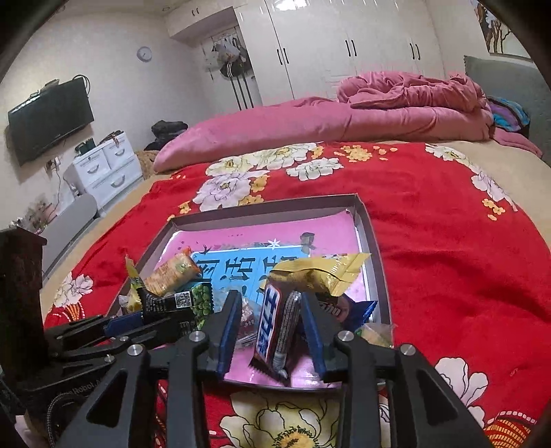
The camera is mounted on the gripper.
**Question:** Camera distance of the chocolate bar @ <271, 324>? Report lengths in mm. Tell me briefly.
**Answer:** In camera coordinates, the chocolate bar @ <271, 324> has a depth of 143 millimetres.

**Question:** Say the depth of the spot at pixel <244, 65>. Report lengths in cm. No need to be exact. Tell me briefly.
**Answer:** The estimated depth of the spot at pixel <244, 65> from the camera is 232 centimetres.

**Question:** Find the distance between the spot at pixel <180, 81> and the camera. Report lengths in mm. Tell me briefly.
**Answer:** Measured from the camera, the spot at pixel <180, 81> is 2076 millimetres away.

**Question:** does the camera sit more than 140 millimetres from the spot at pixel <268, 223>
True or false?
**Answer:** True

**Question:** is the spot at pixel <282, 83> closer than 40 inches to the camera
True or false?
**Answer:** False

